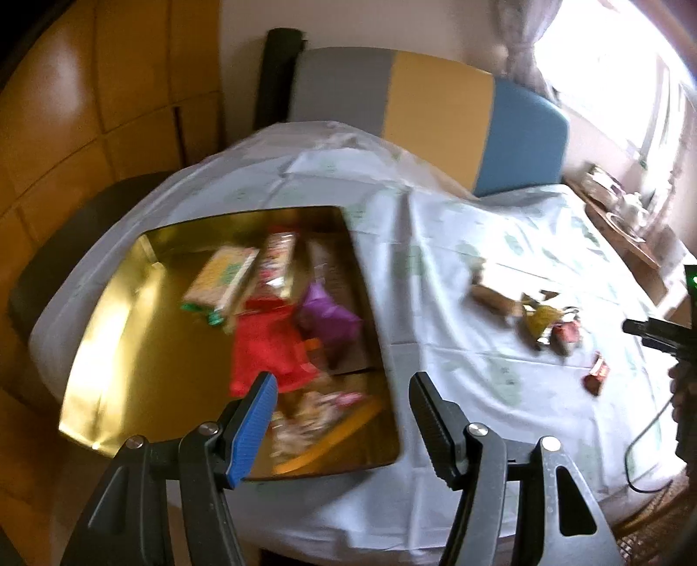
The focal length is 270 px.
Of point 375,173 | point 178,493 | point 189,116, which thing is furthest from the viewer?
point 189,116

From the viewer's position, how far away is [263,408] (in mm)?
97

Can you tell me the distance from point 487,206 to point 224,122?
1394 millimetres

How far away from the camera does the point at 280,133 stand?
2.458 feet

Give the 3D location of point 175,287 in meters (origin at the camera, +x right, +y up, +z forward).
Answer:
(-0.206, 0.021, 0.282)

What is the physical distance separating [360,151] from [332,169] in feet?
0.544

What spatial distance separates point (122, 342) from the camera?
8.92 inches

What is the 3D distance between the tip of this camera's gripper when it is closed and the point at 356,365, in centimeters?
9.5

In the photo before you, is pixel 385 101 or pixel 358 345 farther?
pixel 385 101

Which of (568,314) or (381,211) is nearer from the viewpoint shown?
(568,314)

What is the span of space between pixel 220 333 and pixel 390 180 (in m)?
0.543

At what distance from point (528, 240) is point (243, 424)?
0.549 meters

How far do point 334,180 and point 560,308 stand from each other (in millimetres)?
434

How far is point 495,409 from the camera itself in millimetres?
210

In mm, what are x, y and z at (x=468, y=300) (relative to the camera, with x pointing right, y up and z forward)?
(151, 5, 299)

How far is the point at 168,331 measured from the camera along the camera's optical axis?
0.794 feet

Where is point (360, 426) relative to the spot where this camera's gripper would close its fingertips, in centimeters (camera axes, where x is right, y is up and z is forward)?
(1.1, -4.3, 2.8)

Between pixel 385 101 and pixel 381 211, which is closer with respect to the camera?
pixel 381 211

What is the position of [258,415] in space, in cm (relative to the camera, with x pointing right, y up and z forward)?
(-3.2, -4.1, 9.0)

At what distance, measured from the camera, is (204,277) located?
0.849 ft

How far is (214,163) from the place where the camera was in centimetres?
55.1

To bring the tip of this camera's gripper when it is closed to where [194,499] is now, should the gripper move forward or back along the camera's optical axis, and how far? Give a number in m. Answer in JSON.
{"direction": "back", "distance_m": 0.087}

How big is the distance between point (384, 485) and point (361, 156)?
69.2cm

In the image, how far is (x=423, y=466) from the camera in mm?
177

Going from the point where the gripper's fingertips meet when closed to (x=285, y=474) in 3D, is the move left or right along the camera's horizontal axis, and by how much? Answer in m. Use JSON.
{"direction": "left", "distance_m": 0.037}

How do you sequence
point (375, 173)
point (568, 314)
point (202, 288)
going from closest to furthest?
point (202, 288) → point (568, 314) → point (375, 173)

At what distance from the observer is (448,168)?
0.868 metres
